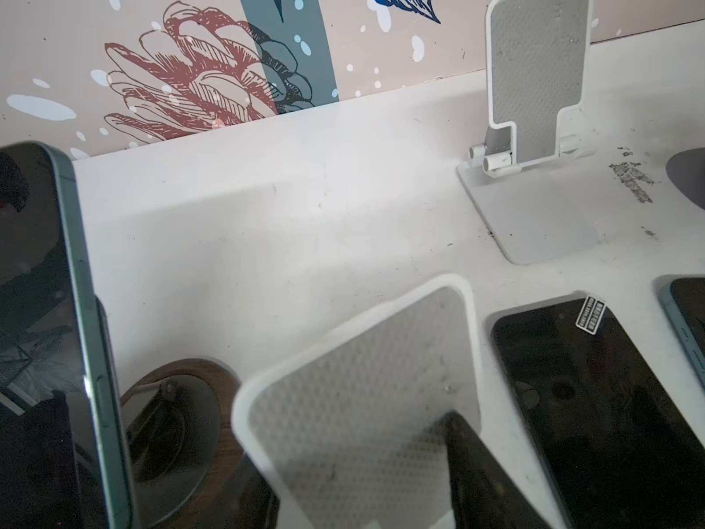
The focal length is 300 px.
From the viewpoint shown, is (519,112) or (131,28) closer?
(519,112)

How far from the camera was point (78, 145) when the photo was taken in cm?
41.8

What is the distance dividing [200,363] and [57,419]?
89 mm

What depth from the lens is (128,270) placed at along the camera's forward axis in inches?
10.54

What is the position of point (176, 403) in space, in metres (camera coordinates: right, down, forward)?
(-0.104, 0.077, 0.182)

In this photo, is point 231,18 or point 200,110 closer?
point 231,18

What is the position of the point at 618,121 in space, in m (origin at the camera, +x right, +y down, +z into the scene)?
(0.260, -0.130, 0.276)

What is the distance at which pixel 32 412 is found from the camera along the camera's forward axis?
0.112m

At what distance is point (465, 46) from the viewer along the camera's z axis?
0.383 metres

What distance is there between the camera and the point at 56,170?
11.5 cm

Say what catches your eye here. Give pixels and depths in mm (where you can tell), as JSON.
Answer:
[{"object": "small white stand", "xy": [363, 389]}, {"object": "phone", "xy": [11, 321], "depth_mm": 114}]

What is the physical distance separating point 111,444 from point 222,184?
0.252m

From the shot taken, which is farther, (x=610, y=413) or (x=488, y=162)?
(x=488, y=162)

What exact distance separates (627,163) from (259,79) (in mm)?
410

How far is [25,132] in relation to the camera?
1.311ft

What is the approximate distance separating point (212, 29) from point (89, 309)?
361mm

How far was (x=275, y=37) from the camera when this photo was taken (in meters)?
0.357

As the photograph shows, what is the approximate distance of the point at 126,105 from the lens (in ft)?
1.285
